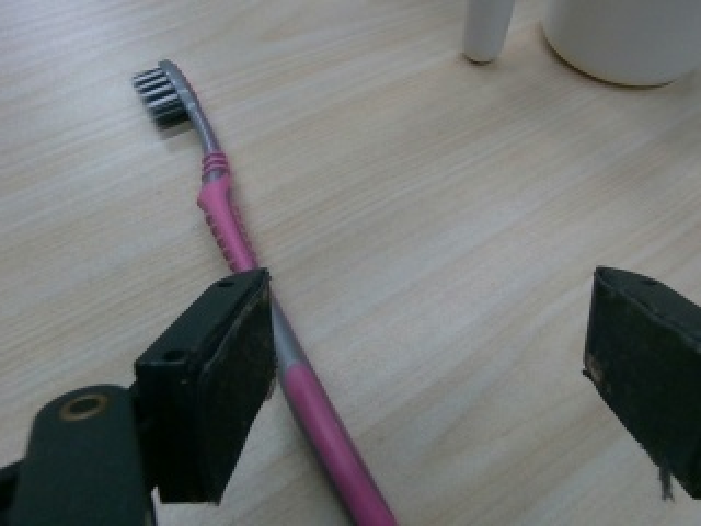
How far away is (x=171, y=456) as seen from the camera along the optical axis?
0.07 meters

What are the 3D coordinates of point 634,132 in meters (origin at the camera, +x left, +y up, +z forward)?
(-0.112, 0.051, 0.177)

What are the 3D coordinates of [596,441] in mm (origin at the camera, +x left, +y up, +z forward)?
(-65, -47, 119)

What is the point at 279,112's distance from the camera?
188 millimetres

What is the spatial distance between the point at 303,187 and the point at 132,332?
70 mm

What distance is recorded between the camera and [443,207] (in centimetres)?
16.1

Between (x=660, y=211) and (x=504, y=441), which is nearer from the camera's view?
(x=504, y=441)

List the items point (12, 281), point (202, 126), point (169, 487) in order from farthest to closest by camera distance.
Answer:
point (202, 126), point (12, 281), point (169, 487)

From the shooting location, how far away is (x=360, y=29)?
0.21m

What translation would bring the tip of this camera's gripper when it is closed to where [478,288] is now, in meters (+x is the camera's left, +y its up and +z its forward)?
(-0.020, 0.000, 0.033)

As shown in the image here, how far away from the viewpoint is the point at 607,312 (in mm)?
85

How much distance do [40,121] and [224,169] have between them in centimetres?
8.1

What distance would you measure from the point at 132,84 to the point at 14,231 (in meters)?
0.07

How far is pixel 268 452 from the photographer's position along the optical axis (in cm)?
12.3

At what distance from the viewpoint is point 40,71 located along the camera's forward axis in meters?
0.21

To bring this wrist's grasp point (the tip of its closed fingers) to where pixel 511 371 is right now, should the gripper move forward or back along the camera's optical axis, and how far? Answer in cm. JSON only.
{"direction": "forward", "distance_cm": 1.8}

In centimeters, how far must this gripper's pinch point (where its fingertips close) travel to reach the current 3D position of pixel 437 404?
3.4

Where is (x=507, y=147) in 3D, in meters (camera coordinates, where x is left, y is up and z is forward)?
(-0.059, 0.043, 0.175)

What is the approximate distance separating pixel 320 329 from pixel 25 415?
0.08 meters

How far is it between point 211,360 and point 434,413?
7.4 centimetres

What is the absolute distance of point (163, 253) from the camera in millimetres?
156

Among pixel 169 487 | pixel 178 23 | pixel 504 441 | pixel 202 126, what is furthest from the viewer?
pixel 178 23

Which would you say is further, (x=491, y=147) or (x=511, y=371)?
(x=491, y=147)

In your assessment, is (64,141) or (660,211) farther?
(64,141)

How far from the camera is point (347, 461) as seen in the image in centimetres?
11.3

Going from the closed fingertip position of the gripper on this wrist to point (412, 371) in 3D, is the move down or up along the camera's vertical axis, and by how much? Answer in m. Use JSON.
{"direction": "down", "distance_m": 0.023}

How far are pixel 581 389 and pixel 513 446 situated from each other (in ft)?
0.09
